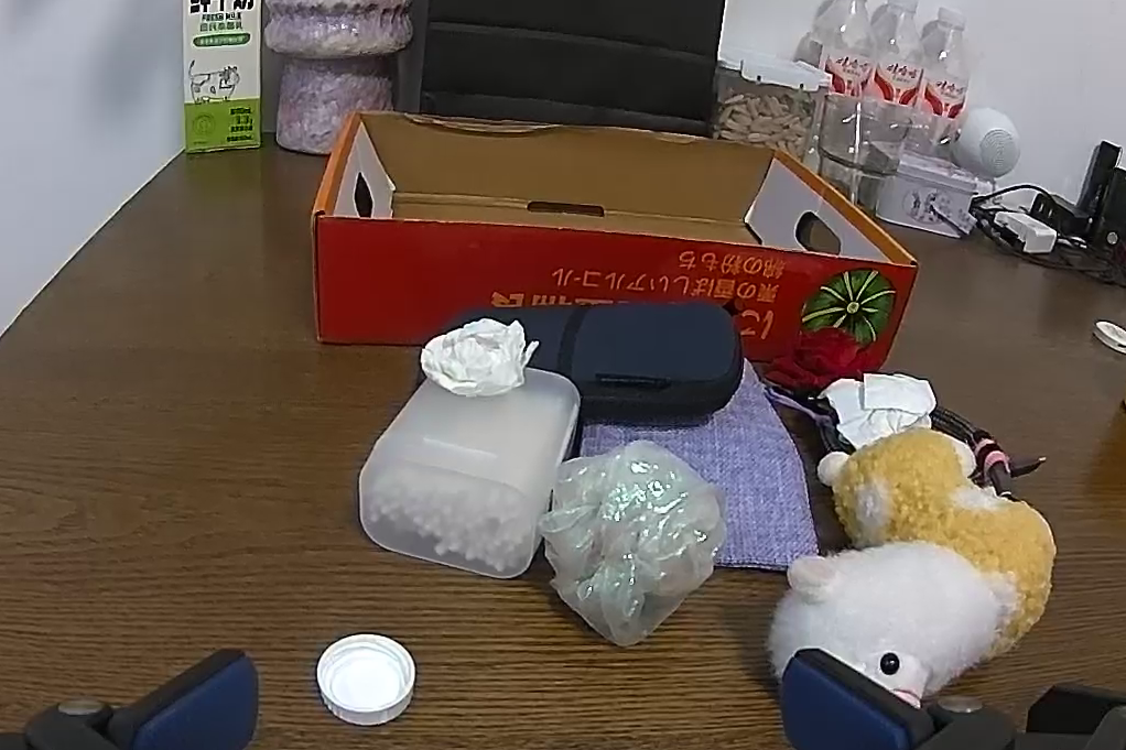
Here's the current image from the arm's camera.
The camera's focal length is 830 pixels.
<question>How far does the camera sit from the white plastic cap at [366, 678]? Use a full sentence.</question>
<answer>The range from the camera to the white plastic cap at [366, 678] is 25 centimetres.</answer>
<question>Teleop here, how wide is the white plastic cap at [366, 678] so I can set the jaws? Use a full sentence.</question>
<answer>A grasp on the white plastic cap at [366, 678] requires a jaw opening of about 3 centimetres.</answer>
